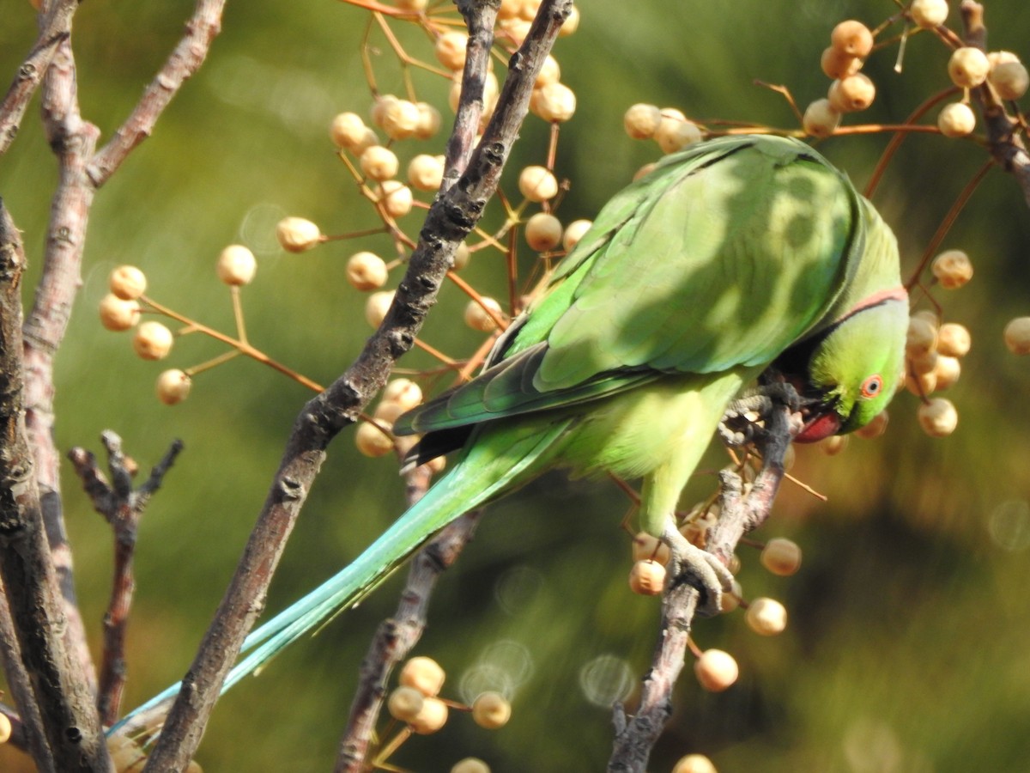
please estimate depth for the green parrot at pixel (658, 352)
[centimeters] roughly 59.0cm
